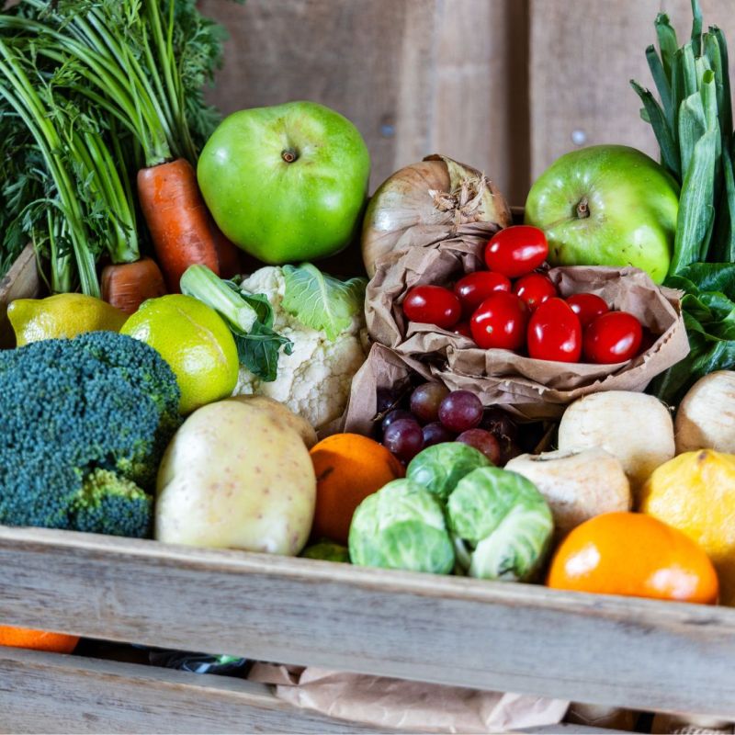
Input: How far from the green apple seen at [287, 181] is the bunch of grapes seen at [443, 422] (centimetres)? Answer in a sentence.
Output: I get 16.5 cm.
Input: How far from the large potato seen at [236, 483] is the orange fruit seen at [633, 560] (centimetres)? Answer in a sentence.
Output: I get 17.0 cm.
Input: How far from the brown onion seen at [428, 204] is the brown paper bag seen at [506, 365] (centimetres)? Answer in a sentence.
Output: I get 11.6 cm.
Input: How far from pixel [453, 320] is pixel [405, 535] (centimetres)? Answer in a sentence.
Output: I get 16.9 cm.
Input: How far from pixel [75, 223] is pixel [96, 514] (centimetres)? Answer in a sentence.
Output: I get 22.0 cm.
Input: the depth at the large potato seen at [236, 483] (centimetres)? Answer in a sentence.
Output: The depth is 52.6 cm.
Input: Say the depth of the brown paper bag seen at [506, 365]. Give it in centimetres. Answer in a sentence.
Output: It's roughly 61.0 cm from the lens.
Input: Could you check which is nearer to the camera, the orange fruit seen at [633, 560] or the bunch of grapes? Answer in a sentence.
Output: It's the orange fruit.
